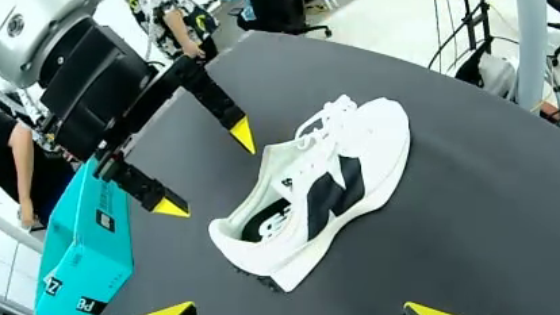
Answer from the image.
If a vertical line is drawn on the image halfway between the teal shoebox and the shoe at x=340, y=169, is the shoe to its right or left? Right
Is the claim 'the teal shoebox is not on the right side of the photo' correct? Yes
